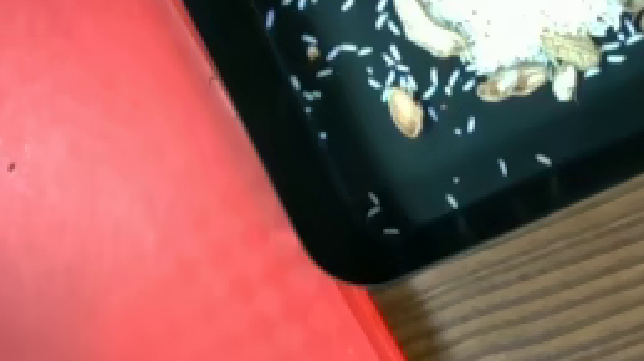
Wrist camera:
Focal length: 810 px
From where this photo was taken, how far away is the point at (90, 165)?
0.359 meters
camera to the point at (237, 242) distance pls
0.346 meters
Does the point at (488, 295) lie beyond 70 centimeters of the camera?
No
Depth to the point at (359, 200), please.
0.326 meters
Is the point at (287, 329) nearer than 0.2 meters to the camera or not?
No
